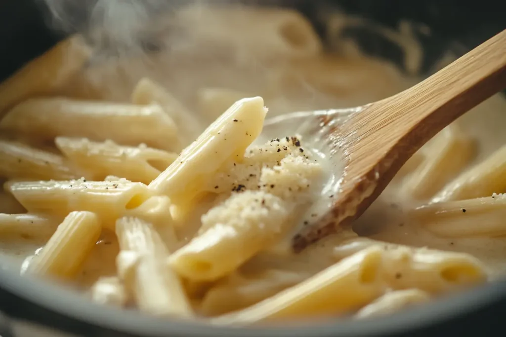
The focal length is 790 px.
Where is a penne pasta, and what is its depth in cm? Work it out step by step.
Pixel: (320, 292)
Edge pixels: (214, 322), (379, 270)
Size in the image = √((379 − 214)² + (322 − 270)²) = 173 px
Actual size ≈ 4.3 cm
Distance from the camera = focal length × actual size ÷ size in the image = 790 × 4.3 ÷ 173 = 19.6 cm
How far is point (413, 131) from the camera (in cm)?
22.0
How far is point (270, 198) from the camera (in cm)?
21.3
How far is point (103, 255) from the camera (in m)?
0.222
